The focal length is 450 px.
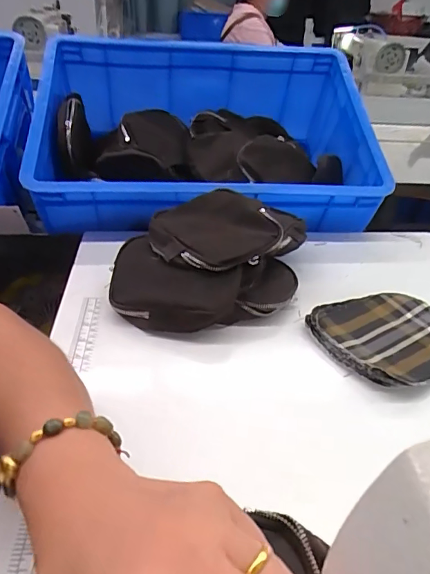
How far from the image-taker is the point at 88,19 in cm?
149.9

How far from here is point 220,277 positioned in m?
0.467

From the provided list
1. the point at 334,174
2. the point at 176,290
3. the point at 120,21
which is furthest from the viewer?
the point at 120,21

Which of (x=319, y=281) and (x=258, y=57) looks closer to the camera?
(x=319, y=281)

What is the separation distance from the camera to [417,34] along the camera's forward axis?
6.591 ft

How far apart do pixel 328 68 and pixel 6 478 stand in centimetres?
79.6

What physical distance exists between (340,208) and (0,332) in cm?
48.9

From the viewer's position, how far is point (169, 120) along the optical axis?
755mm

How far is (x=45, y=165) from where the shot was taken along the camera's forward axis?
0.641m

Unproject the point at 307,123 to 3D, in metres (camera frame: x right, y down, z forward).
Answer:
(0.182, -0.321, 0.880)

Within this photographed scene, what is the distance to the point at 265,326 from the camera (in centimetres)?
49.0

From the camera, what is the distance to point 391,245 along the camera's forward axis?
0.652 metres

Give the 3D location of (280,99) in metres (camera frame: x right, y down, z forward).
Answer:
(0.123, -0.353, 0.848)

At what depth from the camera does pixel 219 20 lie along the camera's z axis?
2134mm

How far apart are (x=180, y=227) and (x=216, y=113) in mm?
352

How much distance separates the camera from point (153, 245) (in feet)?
1.614

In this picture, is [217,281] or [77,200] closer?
[217,281]

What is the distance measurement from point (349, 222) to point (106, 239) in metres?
0.361

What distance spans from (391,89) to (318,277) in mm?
984

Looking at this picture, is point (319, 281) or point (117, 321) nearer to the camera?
point (117, 321)

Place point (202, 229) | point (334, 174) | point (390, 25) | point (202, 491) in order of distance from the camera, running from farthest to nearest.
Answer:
point (390, 25), point (334, 174), point (202, 229), point (202, 491)

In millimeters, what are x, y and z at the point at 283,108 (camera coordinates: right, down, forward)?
(132, -343, 863)

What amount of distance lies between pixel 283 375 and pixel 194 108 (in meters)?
0.558
